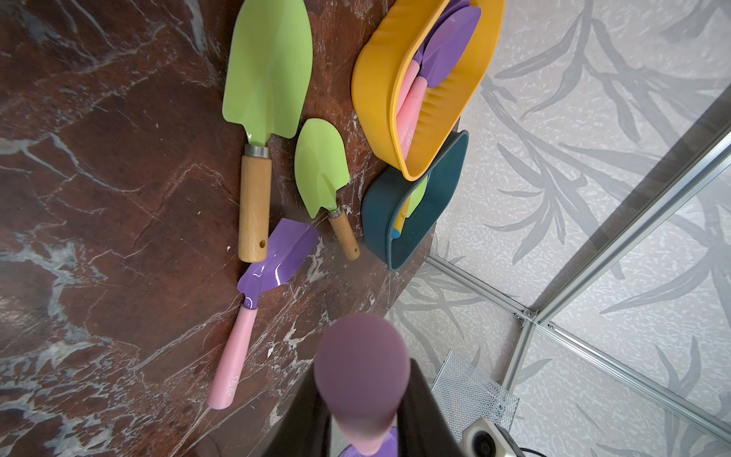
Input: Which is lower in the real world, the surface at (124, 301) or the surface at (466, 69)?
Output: The surface at (124, 301)
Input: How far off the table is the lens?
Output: 190 millimetres
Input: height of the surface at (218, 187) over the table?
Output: 0 millimetres
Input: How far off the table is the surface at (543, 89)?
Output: 133 millimetres
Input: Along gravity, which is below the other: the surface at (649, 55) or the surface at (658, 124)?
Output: The surface at (649, 55)
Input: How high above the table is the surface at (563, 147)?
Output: 208 millimetres
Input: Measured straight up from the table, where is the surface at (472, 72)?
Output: 54 millimetres
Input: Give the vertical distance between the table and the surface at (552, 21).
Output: 105 millimetres
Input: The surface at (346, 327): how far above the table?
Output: 167 millimetres
